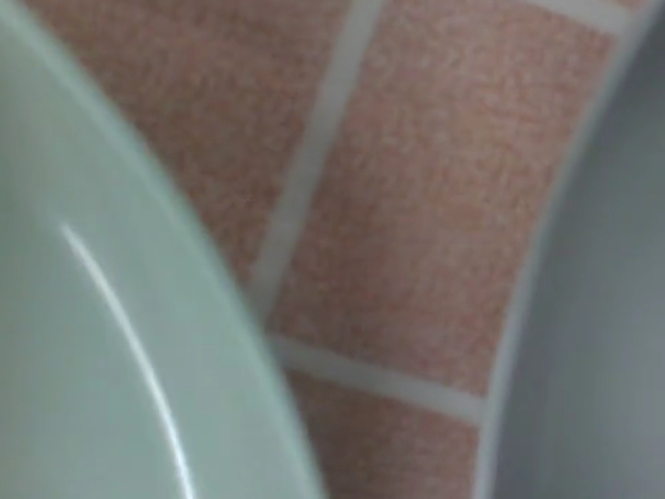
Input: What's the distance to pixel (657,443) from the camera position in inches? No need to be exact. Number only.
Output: 5
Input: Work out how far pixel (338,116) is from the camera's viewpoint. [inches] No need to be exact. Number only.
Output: 4
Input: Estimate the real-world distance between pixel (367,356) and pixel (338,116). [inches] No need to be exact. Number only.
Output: 1
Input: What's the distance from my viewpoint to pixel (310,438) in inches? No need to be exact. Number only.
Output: 5
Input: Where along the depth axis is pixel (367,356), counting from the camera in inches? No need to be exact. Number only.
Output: 5
